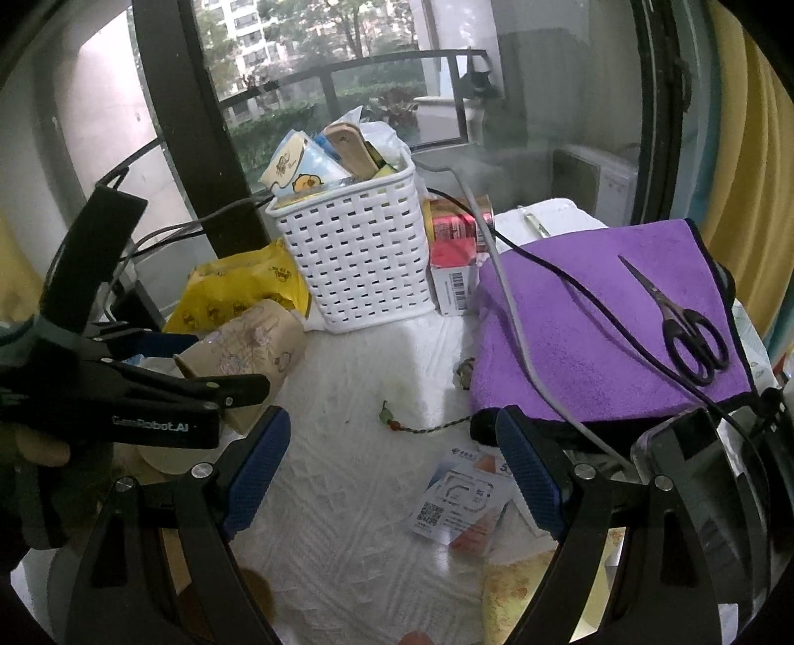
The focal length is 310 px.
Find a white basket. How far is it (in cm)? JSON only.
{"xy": [357, 242], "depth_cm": 19.6}
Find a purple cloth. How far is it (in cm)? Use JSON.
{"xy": [585, 363], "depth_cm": 14.7}
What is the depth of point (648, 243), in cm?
17.5
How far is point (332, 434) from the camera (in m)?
0.185
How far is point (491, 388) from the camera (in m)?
0.159
